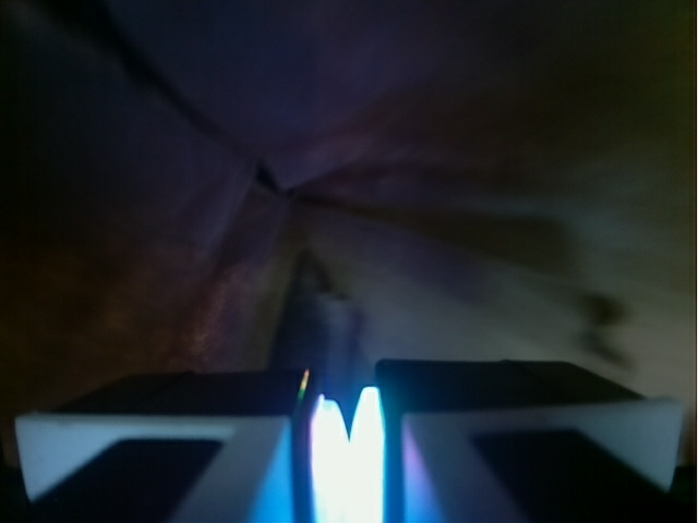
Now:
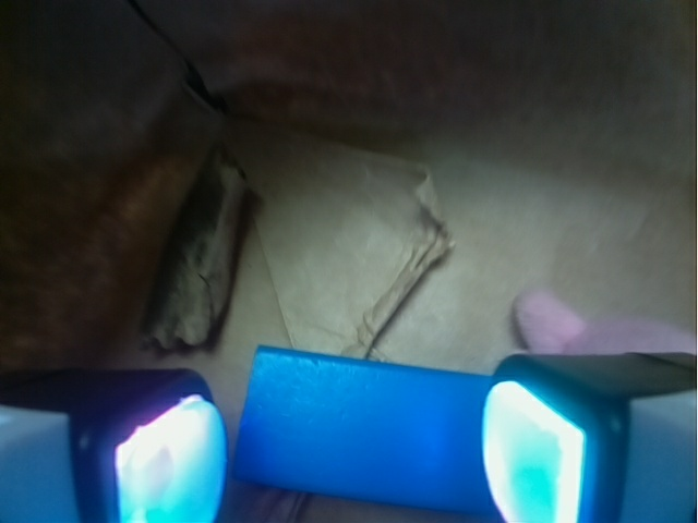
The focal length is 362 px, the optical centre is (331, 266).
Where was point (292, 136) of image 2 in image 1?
[393, 237]
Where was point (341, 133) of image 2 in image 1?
[454, 230]
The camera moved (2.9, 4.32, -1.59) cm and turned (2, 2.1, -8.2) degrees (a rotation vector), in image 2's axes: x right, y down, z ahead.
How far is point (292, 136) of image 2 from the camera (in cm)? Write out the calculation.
Same point in image 1: (393, 237)
Lens distortion: small
With the camera's turn undone = (393, 237) rotated by (-2, -2.1, 8.2) degrees = (382, 258)
Parallax in y = 258 - 136 = 122 px
Pixels from centre = 258 - 266 = -8 px
Depth = (focal length * move down - pixels from centre * move ahead) / parallax = (362 * 4.32 - (-8) * (-1.59)) / 122 = (1563.84 - 12.72) / 122 = 1551.12 / 122 = 12.7 cm
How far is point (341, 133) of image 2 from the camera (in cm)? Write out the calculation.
Same point in image 1: (454, 230)
Lens distortion: small
With the camera's turn undone = (454, 230) rotated by (-2, -2.1, 8.2) degrees = (442, 260)
Parallax in y = 260 - 133 = 127 px
Pixels from centre = 260 - 266 = -6 px
Depth = (focal length * move down - pixels from centre * move ahead) / parallax = (362 * 4.32 - (-6) * (-1.59)) / 127 = (1563.84 - 9.54) / 127 = 1554.3 / 127 = 12.2 cm
